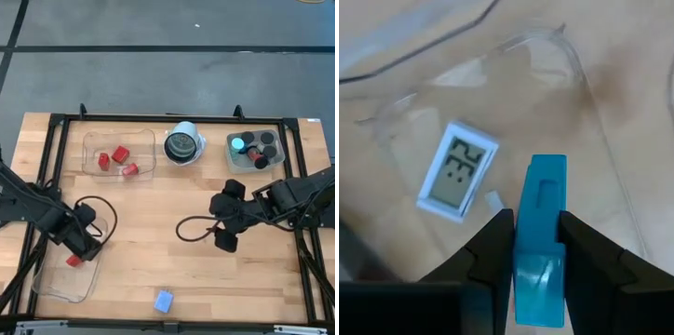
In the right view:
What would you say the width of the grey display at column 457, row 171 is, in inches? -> Looks like 1.3 in.
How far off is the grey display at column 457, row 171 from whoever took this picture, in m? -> That's 0.201 m.
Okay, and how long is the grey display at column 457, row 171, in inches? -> around 2.5 in
